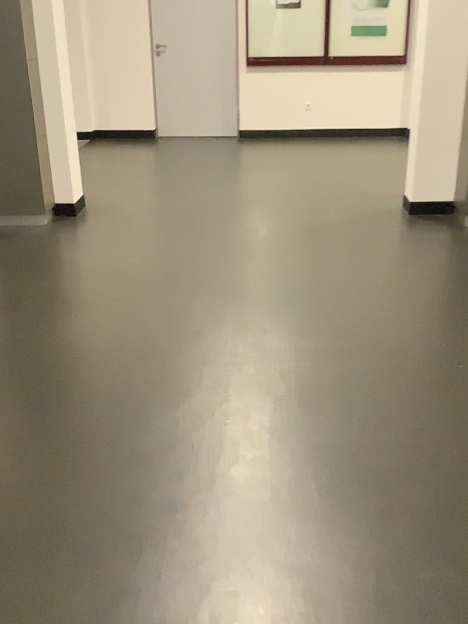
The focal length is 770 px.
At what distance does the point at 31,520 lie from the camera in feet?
7.49

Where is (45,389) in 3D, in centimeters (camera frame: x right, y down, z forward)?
(-76, 31, 308)

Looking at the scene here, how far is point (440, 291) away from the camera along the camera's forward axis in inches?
163

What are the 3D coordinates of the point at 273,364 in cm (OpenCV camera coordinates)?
(17, 22, 328)

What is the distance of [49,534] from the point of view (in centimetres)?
221

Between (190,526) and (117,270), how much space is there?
2.51m

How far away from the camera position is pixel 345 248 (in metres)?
4.91

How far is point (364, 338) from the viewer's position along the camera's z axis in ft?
11.6

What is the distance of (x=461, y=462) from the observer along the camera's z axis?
99.6 inches

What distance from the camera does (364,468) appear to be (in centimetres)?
251

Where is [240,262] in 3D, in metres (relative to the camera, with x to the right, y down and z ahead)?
(0.04, -0.29, 4.63)

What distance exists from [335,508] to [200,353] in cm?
125

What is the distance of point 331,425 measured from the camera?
2.78 m

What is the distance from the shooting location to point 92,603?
1.94 meters

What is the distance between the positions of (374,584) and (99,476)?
981mm
